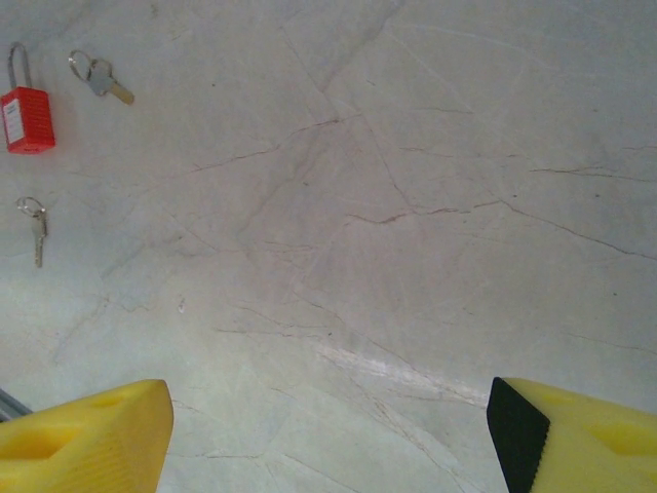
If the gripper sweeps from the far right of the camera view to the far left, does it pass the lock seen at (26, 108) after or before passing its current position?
After.
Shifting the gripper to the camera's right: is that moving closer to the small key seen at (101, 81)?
No.
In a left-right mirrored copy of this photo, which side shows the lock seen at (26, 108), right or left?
Right.
